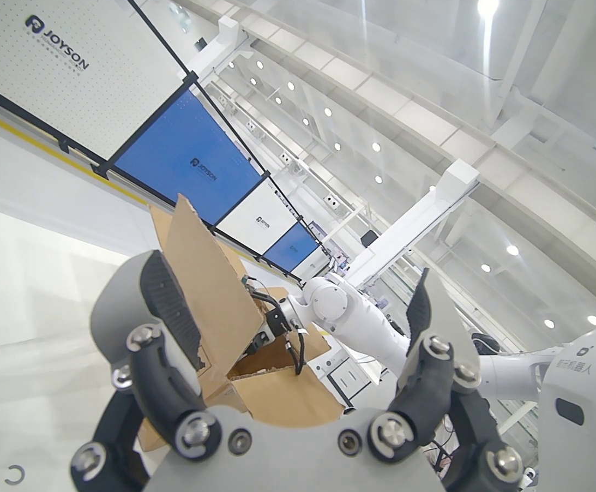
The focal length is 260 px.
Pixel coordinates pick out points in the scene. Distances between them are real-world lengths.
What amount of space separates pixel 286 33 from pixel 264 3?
87.4 centimetres

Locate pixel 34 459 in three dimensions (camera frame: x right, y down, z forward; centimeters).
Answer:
(-26.8, 21.5, 22.3)

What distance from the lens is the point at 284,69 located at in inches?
274.89

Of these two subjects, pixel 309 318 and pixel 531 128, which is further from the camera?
pixel 531 128

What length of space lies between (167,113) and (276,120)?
18.582ft

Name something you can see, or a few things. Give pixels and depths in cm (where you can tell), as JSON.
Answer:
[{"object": "small ring", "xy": [13, 475]}, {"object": "box", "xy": [272, 395], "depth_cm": 35.9}]

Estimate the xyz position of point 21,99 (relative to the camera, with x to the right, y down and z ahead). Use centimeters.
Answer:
(-186.3, -99.1, 162.1)

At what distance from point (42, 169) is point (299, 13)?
6539 millimetres

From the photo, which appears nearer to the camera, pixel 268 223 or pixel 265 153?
pixel 268 223

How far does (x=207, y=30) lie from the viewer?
6.682m

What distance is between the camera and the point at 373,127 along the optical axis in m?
6.291

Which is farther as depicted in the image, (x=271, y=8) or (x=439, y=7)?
(x=271, y=8)

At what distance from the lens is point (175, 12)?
642.3 cm

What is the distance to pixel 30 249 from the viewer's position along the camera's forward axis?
1.330ft

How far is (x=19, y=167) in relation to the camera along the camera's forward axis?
145.0cm

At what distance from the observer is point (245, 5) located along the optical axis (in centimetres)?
647.0

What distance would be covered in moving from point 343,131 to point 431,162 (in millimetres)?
2319

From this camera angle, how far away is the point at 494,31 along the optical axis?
11.780 ft
